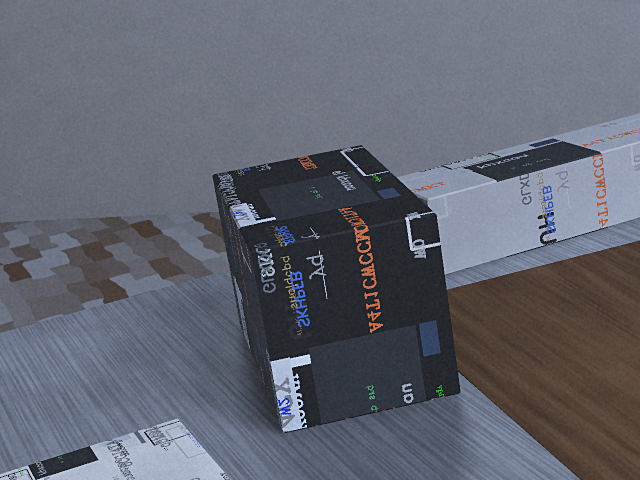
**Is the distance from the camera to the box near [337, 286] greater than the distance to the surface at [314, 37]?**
No

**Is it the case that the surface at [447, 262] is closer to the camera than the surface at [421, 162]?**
Yes

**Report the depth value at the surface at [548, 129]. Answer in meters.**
3.07

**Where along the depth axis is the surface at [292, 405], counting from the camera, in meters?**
0.49

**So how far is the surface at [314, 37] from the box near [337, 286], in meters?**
2.75

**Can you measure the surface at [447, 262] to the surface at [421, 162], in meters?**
2.59

